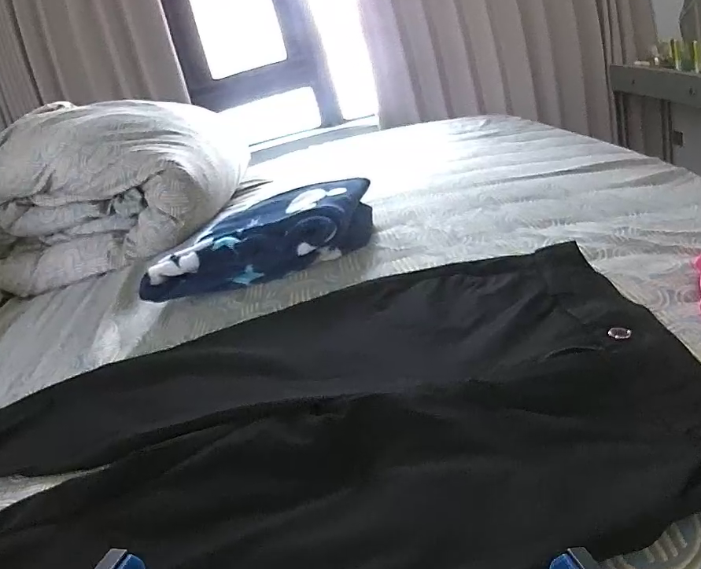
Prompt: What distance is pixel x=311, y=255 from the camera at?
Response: ~61.1 cm

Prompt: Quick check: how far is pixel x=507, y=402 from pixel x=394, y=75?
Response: ~223.2 cm

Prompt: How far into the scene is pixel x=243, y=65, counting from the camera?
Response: ~233.3 cm

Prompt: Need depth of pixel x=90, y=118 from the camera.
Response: ~91.9 cm

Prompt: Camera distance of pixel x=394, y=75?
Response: ~221.8 cm

